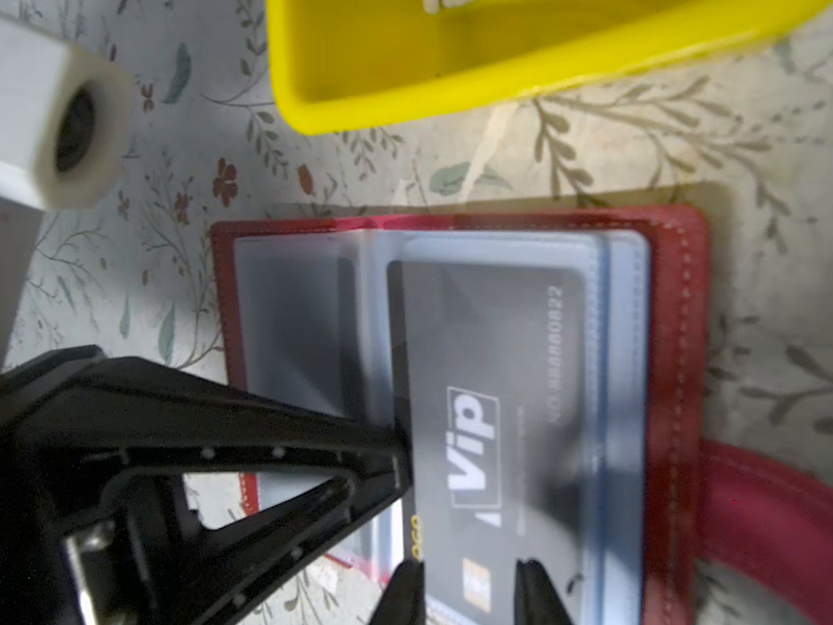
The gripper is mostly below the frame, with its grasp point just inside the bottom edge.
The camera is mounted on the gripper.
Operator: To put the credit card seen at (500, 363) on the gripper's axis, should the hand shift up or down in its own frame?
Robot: up
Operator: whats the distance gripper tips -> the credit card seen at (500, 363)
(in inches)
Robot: 1.6 in
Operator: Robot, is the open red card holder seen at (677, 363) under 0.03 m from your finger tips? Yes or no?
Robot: no
